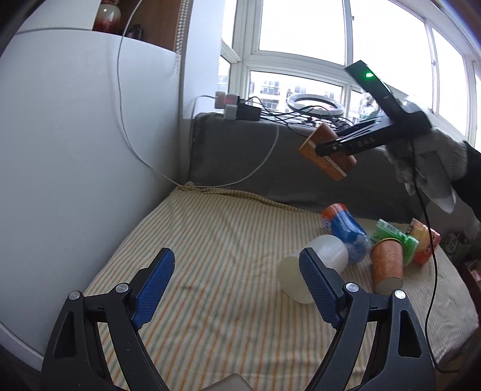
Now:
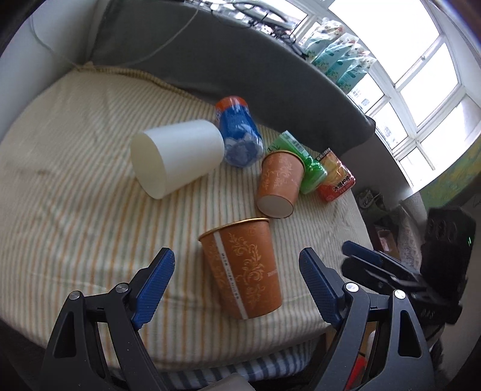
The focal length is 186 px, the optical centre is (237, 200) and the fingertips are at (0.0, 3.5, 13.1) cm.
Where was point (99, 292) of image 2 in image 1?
[265, 378]
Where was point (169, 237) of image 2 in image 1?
[319, 330]
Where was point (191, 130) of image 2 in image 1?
[321, 247]
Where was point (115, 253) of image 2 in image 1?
[279, 349]
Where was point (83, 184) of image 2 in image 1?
[237, 300]
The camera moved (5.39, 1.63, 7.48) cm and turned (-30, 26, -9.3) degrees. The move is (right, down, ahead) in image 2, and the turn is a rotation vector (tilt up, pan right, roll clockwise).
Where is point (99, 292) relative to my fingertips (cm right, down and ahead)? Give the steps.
Same point in image 1: (265, 378)
Lens distortion: too large to triangulate
Estimated depth ≈ 11.4 cm
Right of the camera ≈ -12.2 cm
Down from the camera ≈ 8.2 cm
From the fingertips = (right, down, depth) − fingertips = (-12.2, 8.2, 11.4) − (0.0, 3.5, 13.1) = (-12.2, 4.7, -1.7) cm
Between the fingers? no
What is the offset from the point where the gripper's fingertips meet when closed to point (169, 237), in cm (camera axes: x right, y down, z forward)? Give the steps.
Same point in image 1: (319, 330)
Lens distortion: too large to triangulate
Estimated depth ≈ 18.0 cm
Right of the camera ≈ -7.0 cm
Down from the camera ≈ 3.8 cm
From the fingertips = (right, down, depth) − fingertips = (-7.0, 3.8, 18.0) − (0.0, 3.5, 13.1) = (-7.0, 0.3, 4.9) cm
Between the fingers? no
